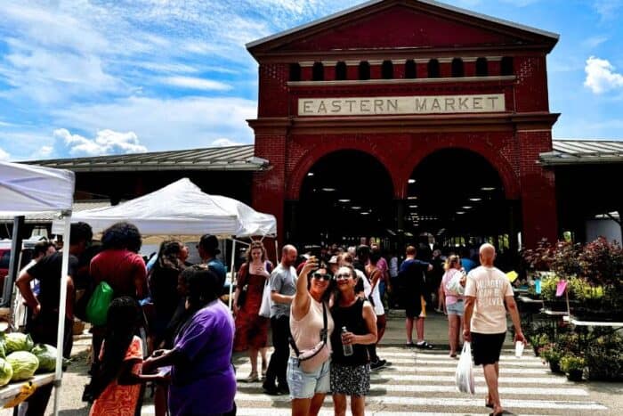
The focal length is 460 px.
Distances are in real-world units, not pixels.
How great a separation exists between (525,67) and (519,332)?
12013mm

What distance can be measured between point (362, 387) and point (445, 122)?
1205 cm

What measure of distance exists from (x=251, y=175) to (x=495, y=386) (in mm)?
11042

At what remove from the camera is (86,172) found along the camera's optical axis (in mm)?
14258

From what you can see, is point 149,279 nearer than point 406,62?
Yes

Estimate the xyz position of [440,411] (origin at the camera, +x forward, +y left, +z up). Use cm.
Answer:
(552, -155, -244)

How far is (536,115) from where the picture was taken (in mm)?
14320

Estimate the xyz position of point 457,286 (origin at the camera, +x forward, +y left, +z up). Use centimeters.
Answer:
(816, -259, -139)

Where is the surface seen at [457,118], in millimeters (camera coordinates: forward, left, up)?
(14594, -4635, 2846)

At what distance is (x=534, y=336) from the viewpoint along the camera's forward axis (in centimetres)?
867

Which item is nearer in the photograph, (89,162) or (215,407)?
(215,407)

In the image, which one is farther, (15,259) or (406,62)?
(406,62)

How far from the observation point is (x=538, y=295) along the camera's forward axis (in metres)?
9.45

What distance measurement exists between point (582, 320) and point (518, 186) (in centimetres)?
795

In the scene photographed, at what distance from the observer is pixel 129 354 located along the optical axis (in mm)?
3301

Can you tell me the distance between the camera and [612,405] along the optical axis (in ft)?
18.7

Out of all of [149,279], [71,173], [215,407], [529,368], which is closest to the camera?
[215,407]

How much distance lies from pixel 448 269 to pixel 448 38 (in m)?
9.50

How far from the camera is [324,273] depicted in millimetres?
3947

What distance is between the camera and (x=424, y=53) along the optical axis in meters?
15.1

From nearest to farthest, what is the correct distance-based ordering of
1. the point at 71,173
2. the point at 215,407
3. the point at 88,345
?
the point at 215,407
the point at 71,173
the point at 88,345

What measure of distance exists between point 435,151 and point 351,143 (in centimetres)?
271

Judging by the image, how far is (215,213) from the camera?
25.1ft
